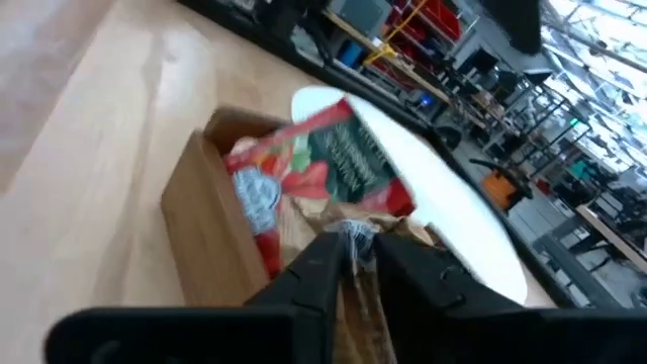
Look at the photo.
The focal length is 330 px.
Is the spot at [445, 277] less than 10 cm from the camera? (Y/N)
Y
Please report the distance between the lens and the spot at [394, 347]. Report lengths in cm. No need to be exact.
9 cm
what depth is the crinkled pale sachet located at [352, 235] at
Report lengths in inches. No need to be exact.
4 in
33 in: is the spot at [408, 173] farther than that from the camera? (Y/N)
N
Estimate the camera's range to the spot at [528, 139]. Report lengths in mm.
4716 mm
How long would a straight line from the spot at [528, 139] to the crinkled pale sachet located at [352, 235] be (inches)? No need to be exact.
217 in
